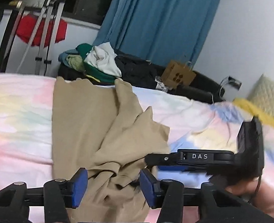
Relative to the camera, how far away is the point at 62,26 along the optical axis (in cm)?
122.9

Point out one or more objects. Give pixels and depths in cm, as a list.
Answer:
- brown paper bag (180, 75): 205.2 cm
- tan garment (92, 126): 49.1 cm

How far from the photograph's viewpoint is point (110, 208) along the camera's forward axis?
10.99 inches

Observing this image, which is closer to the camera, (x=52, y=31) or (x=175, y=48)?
(x=52, y=31)

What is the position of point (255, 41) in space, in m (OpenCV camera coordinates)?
(1.285, -0.768, 1.617)

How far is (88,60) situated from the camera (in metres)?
1.340

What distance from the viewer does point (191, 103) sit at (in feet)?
3.530

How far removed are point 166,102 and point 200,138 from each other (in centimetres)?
25.1

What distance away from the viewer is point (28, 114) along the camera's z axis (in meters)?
0.422

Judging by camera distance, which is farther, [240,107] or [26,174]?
[240,107]

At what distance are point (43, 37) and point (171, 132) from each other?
3.635 ft

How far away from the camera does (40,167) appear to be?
0.983ft

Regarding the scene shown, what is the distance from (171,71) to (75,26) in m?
1.104

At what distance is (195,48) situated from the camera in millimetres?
2274

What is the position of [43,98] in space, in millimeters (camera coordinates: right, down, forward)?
(-276, -43, 509)

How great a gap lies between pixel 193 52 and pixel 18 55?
201.2 centimetres

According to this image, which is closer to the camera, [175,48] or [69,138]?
[69,138]

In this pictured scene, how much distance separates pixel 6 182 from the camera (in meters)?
0.231
